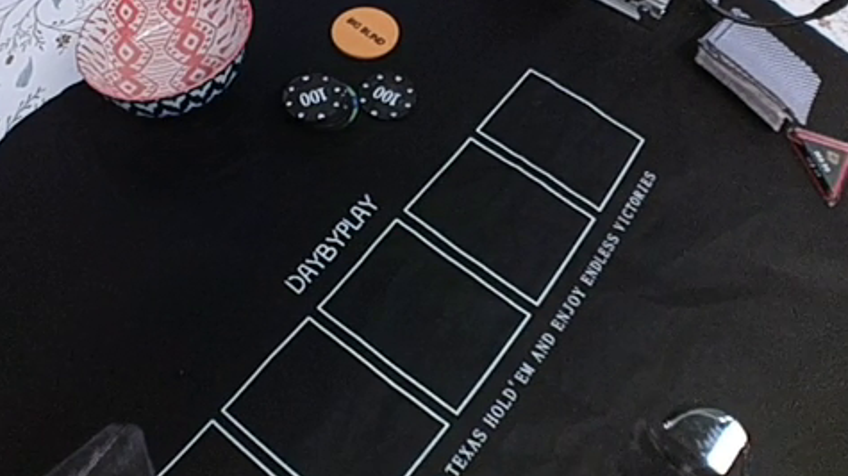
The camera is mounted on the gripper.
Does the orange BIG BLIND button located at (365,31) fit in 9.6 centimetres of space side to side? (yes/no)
Yes.
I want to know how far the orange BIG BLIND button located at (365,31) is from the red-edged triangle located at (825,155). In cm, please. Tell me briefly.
It's about 36.7 centimetres.
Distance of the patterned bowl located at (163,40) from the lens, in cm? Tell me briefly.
Estimated at 41.0 centimetres.
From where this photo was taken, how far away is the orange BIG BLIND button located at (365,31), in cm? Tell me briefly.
The orange BIG BLIND button located at (365,31) sits about 43.2 centimetres away.
